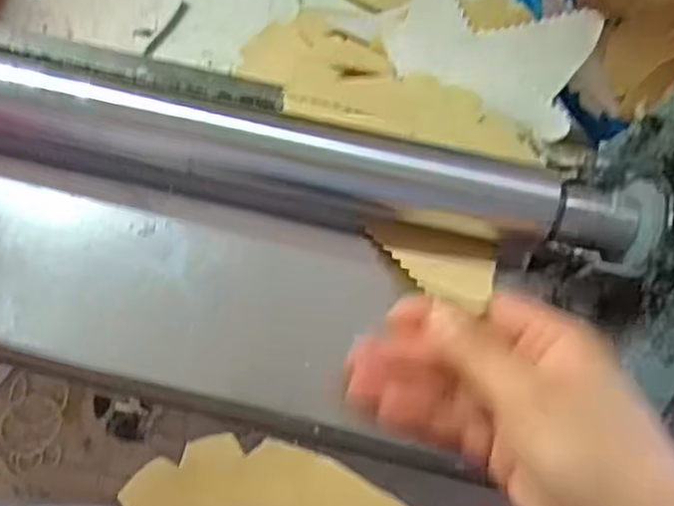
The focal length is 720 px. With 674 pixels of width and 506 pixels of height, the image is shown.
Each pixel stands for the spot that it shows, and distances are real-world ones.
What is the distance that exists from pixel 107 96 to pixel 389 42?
10.96 inches

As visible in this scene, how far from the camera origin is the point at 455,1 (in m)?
0.545

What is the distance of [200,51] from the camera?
60.5 centimetres

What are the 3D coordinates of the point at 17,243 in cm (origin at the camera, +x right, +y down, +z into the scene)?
(-16.8, -0.5, 35.4)

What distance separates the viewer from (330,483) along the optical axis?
0.950ft

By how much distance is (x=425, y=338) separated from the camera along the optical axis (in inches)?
13.11

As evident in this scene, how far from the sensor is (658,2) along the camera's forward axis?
55.0 cm

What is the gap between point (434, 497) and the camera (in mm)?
544

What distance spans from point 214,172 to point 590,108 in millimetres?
328

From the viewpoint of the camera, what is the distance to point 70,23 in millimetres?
596

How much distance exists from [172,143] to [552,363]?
0.195 meters

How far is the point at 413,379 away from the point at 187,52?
38.6 centimetres

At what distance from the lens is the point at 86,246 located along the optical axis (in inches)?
14.08

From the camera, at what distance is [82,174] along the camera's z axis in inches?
14.34

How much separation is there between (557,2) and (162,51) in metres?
0.300

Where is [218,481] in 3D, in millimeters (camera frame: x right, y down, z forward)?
(-48, 90, 279)

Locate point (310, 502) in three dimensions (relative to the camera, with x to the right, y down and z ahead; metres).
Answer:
(-0.013, 0.098, 0.287)
